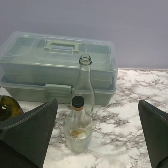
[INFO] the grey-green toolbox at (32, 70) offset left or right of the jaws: Left by 22.6cm.
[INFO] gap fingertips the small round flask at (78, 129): 25.0cm.
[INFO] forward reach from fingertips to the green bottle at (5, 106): 8.9cm.
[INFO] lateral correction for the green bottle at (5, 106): Left.
